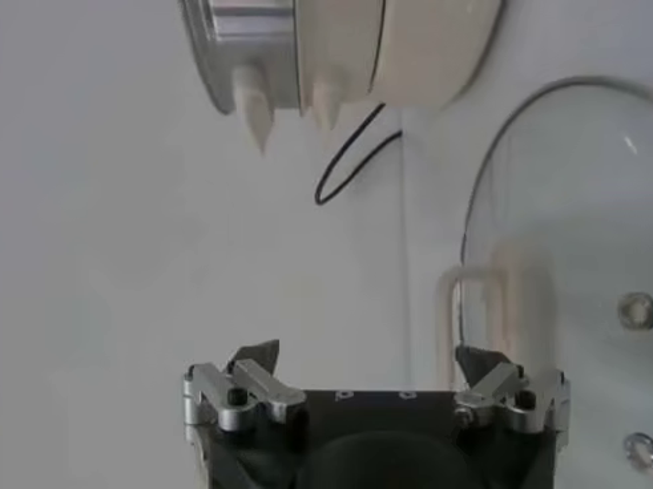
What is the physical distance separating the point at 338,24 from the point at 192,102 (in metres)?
0.399

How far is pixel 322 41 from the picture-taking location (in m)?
0.295

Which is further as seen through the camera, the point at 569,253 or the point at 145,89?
the point at 145,89

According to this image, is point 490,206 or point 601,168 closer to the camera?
point 601,168

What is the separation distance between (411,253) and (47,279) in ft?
1.647

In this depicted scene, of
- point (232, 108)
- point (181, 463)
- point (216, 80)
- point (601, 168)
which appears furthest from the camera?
point (181, 463)

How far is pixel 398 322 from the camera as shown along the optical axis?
603mm

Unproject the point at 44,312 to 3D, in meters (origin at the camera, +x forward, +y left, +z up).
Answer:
(0.617, 0.389, -0.095)

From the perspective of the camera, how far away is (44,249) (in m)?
0.619

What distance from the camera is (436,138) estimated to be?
46.8cm

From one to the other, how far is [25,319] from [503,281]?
0.640m

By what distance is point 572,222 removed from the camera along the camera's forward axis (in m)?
0.224

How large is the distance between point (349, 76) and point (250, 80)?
7.1 cm

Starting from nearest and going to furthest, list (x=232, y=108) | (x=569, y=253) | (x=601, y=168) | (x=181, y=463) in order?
(x=601, y=168), (x=569, y=253), (x=232, y=108), (x=181, y=463)

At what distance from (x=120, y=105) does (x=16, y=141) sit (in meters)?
0.148

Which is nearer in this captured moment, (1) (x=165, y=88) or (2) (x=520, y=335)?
(2) (x=520, y=335)

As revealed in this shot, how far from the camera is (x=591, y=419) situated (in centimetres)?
20.9

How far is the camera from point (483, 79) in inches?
13.59

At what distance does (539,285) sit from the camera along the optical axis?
0.237 m

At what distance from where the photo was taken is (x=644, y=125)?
17.8 cm

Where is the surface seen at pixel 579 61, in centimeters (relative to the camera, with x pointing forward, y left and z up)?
(22.2, -13.1, 9.5)

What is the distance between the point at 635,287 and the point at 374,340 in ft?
1.437

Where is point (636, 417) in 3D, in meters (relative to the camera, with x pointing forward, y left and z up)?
(0.183, -0.135, -0.075)
